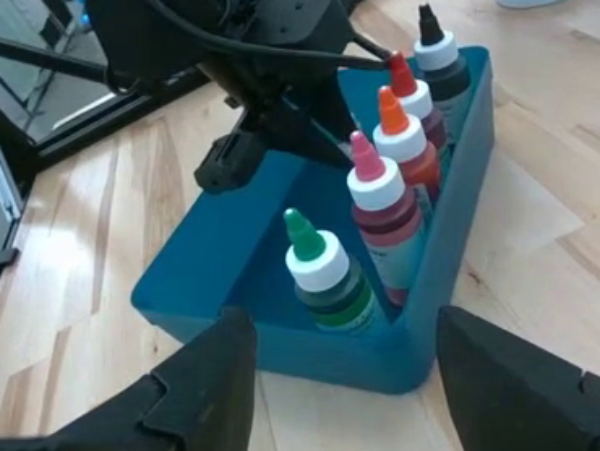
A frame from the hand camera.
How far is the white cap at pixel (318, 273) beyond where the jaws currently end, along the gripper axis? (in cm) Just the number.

12.5

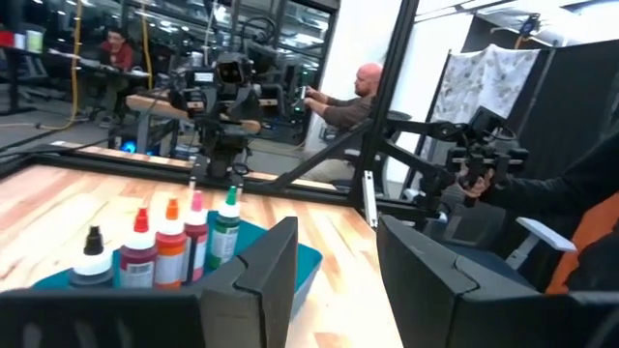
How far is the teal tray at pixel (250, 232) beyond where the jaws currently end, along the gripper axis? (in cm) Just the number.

31.3

